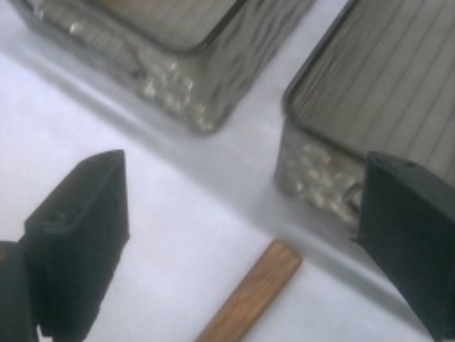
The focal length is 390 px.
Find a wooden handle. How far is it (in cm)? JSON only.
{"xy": [274, 270], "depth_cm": 17.3}
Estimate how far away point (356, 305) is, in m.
0.175
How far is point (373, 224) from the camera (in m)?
0.091
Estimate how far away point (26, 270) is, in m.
0.064
